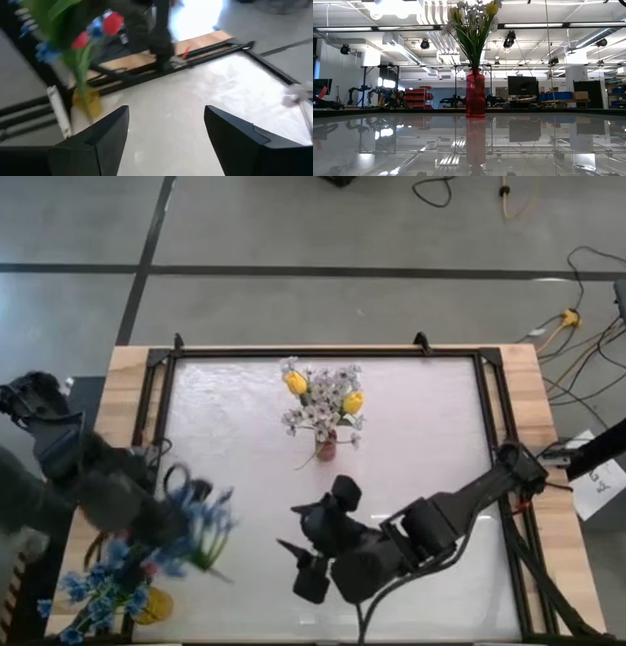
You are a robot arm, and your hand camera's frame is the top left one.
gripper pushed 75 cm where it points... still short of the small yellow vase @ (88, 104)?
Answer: no
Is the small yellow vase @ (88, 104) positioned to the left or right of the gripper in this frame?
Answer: left
